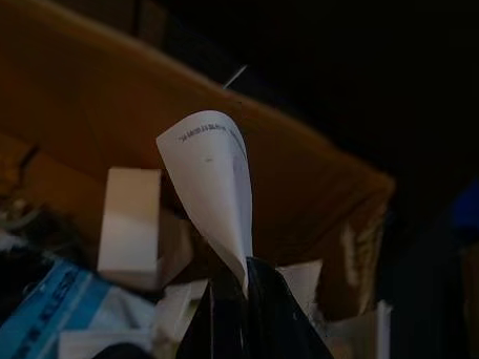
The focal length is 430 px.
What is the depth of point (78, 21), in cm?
26.7
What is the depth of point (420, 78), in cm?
26.0
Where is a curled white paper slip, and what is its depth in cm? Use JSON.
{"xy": [202, 150], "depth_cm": 9.8}
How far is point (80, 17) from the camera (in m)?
0.268
